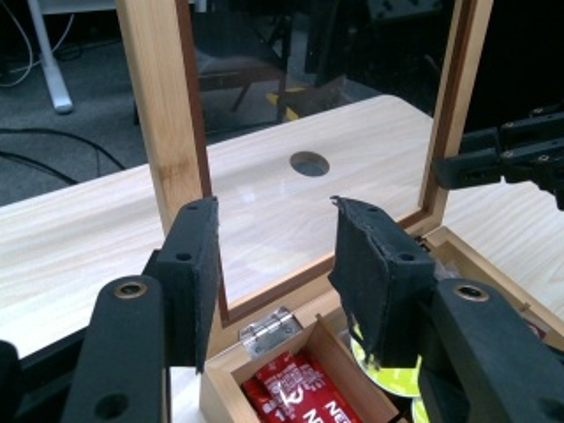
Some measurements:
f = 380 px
Work out whether the point at (51, 147) or the point at (346, 356) is the more distant one.

the point at (51, 147)

Work out whether the point at (87, 154) or the point at (131, 208) is the more distant one.

the point at (87, 154)

Work out whether the point at (27, 60) or the point at (237, 397) is the more distant one.

the point at (27, 60)

